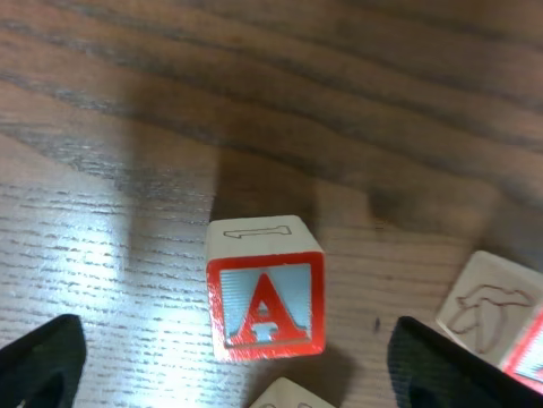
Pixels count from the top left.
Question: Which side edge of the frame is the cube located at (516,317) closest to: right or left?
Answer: Right

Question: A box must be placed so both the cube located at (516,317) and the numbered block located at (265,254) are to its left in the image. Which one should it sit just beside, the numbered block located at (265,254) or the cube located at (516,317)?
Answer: The cube

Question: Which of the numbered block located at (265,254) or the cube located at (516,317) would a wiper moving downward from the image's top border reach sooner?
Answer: The numbered block

